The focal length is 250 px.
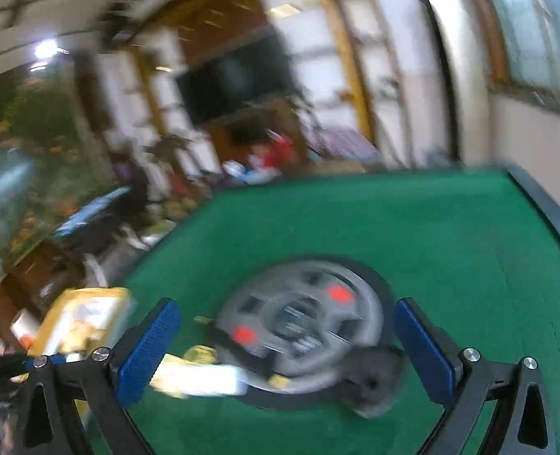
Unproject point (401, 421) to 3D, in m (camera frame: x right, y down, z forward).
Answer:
(0.095, 0.152, 0.139)

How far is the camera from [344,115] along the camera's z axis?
189.0 centimetres

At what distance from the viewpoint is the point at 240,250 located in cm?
43.4

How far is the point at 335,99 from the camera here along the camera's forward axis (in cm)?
183.7

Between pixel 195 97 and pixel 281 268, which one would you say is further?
pixel 195 97

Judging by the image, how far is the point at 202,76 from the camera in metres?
1.939

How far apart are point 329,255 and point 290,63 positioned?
1.887 metres

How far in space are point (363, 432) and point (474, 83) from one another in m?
1.842

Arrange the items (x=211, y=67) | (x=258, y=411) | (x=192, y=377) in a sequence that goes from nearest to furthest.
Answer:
(x=258, y=411) → (x=192, y=377) → (x=211, y=67)

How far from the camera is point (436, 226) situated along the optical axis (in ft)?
1.079

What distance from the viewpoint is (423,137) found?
1.723m

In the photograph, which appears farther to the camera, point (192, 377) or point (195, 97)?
point (195, 97)

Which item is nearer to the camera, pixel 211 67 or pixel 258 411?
pixel 258 411

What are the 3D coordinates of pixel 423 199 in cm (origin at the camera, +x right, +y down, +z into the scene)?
(25.6, -5.1, 39.9)

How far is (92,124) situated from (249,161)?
219.9 centimetres

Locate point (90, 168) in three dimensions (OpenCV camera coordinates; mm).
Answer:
(-2289, -720, 2378)

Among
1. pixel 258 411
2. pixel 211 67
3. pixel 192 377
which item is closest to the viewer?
pixel 258 411

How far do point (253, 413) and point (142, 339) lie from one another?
0.556 feet

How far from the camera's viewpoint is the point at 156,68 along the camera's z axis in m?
2.101

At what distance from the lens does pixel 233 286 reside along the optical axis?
355 millimetres

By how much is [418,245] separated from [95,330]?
502 millimetres

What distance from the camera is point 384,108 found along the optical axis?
1.714 m

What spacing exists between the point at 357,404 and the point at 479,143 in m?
1.821
